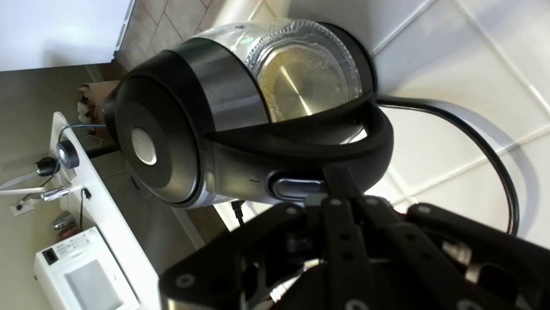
### So how far away from us is the oval button near 296,187 in this picture? Don't use digits.
one hundred eighty-three millimetres

### So how far away from us is the spot at pixel 509,88 in this picture? Don't use digits.
two hundred eighty-two millimetres

### So how far away from us is the spot at pixel 9,217 in this picture? Don't use digits.
one thousand nine hundred seventy-eight millimetres

